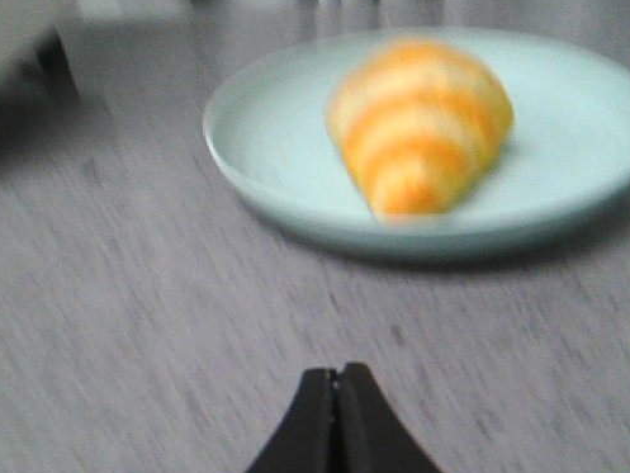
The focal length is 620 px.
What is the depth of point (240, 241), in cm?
26.6
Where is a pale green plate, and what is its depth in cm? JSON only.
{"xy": [578, 181], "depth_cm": 27.0}
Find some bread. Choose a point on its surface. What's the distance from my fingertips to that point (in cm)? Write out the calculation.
Where the fingertips would meet: at (345, 412), depth ≈ 11.7 cm
Bread: at (420, 122), depth ≈ 25.2 cm
Forward = object depth − fingertip depth = 25.2 − 11.7 = 13.5 cm
Right of the fingertips ≈ 3.1 cm
Down from the fingertips ≈ -8.1 cm
Total distance = √(forward² + right² + down²) = √(13.5² + 3.1² + (-8.1)²) = 16.0 cm
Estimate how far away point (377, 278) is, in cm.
23.8
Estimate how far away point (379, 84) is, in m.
0.269
